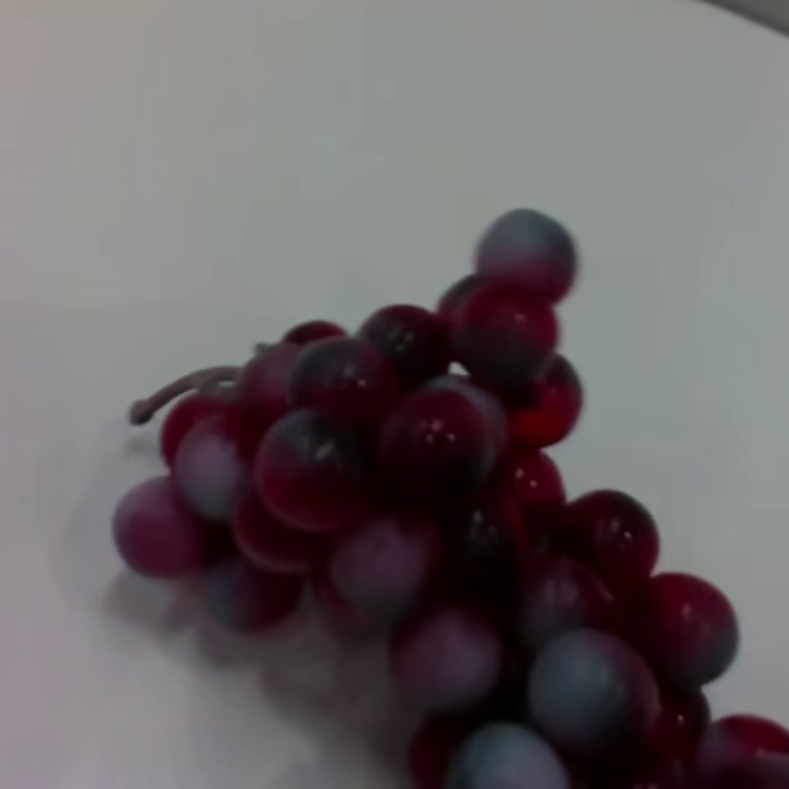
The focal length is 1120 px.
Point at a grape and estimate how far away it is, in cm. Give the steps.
Pixel: (592, 688)
Edge pixels: (548, 739), (635, 652)
Apparent span = √((635 − 548)² + (739 − 652)²) = 123 px
True span ≈ 1.8 cm
Distance = focal length × true span / apparent span = 1120 × 1.8 / 123 = 16.4 cm
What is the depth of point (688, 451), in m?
0.28
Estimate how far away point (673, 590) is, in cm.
18.9
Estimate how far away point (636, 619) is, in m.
0.19
